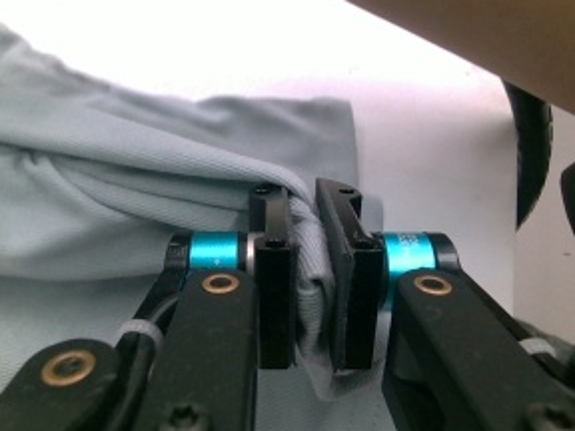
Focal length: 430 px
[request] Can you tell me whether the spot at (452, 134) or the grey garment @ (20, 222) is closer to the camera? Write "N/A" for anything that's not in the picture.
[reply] The grey garment @ (20, 222).
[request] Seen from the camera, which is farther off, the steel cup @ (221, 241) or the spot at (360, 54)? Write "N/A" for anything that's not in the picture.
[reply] N/A
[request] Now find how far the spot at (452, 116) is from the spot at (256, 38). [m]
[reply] 0.132 m.
